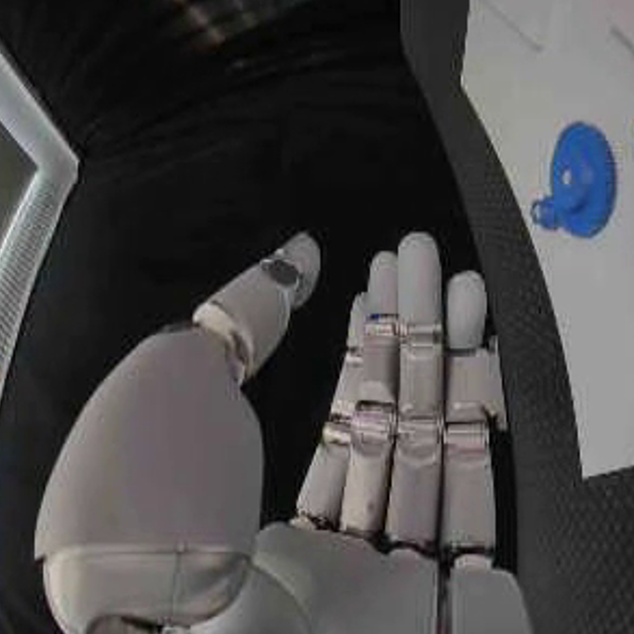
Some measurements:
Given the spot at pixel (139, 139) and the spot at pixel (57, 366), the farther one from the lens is the spot at pixel (139, 139).
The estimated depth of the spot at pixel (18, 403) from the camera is 87.7 cm.
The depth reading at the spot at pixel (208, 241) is 85.6 cm.
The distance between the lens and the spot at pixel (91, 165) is 135.2 cm.
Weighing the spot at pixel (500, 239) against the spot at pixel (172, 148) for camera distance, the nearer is the spot at pixel (500, 239).
